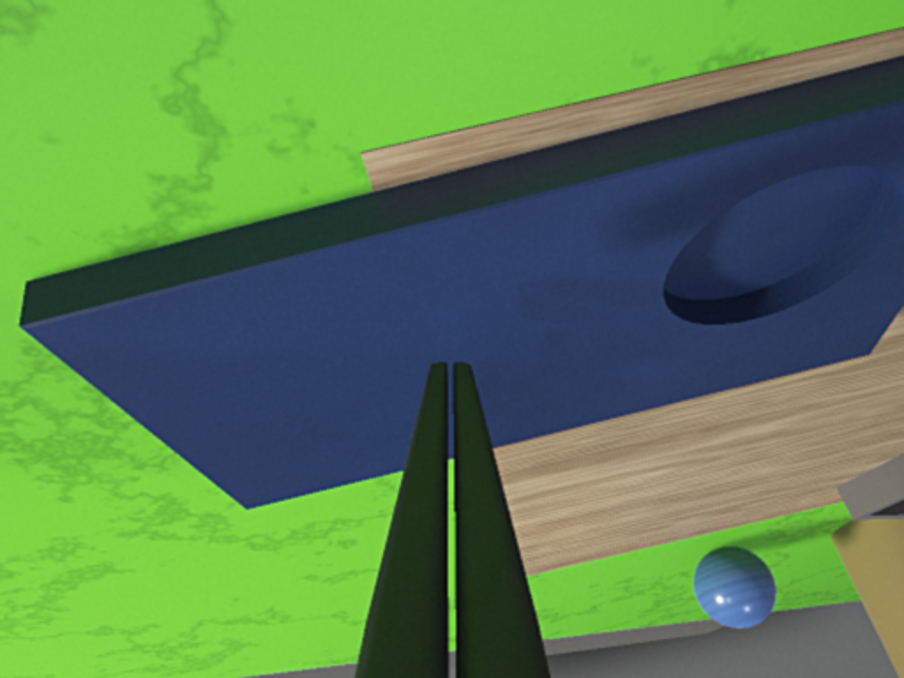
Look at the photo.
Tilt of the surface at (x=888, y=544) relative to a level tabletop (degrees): 90°
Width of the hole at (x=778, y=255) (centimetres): 4.9 cm
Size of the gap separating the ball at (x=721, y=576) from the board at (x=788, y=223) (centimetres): 21.9 cm
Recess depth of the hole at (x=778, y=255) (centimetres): 0.8 cm
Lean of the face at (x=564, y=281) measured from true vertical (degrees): 90°
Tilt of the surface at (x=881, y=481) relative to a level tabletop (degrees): 90°
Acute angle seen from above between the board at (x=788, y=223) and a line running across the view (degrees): 9°
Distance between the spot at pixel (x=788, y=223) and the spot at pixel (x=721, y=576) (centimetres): 28.4 cm
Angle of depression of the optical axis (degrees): 32°
